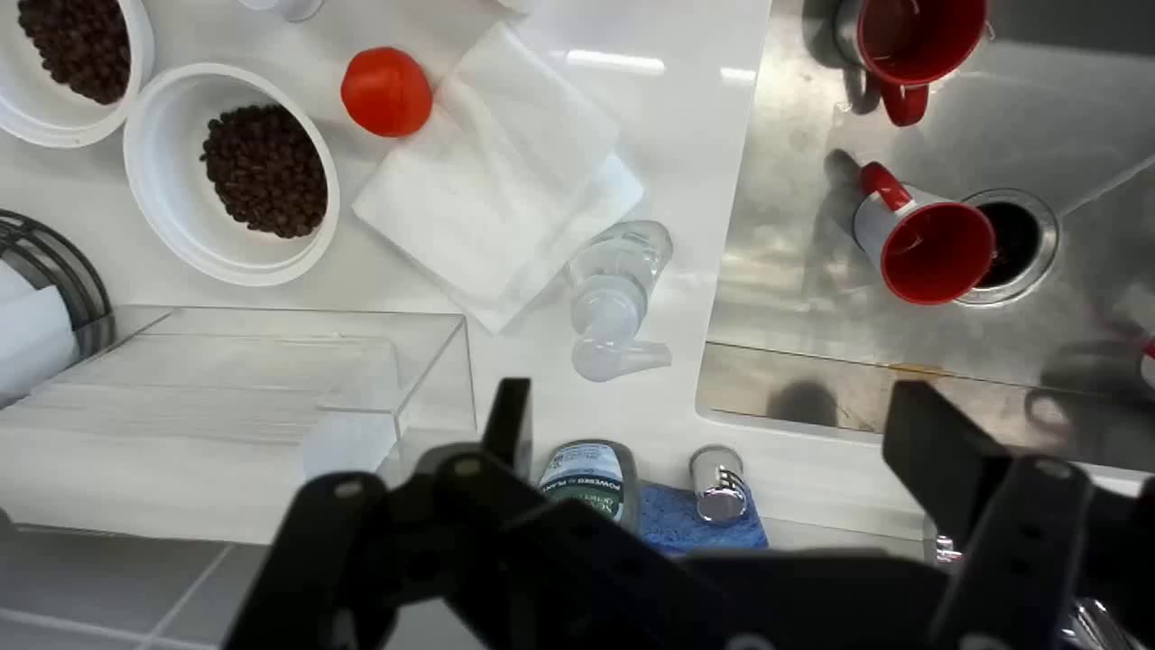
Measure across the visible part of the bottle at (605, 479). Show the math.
Actual size ≈ 8.2 cm
Edges: (550, 457), (639, 493)
Size in the image = √((639 - 550)² + (493 - 457)²) = 96 px
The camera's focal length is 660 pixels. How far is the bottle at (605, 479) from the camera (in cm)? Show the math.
Depth = focal length · actual size / size in the image = 660 · 8.2 / 96 = 56.4 cm
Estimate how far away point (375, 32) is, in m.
0.46
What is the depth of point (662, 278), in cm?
51.4
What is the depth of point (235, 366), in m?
0.51
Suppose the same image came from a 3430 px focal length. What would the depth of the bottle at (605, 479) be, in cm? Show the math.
Depth = focal length · actual size / size in the image = 3430 · 8.2 / 96 = 293.0 cm
